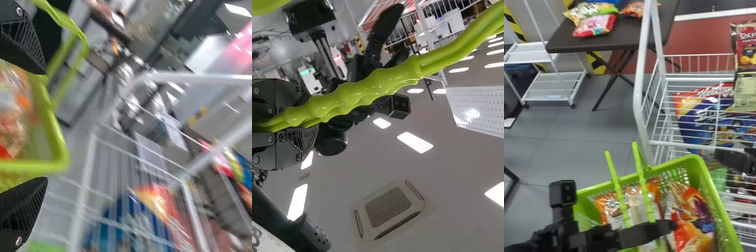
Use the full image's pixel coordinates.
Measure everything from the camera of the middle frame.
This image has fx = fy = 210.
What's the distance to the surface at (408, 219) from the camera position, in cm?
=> That's 224.2 cm.
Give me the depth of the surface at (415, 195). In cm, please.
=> The depth is 251.8 cm.
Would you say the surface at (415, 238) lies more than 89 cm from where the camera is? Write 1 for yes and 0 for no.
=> 1
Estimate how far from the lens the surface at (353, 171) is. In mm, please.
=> Approximately 3703 mm.
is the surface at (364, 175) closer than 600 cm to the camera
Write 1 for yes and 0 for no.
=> 1
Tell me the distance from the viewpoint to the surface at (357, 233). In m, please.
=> About 2.357 m from the camera.
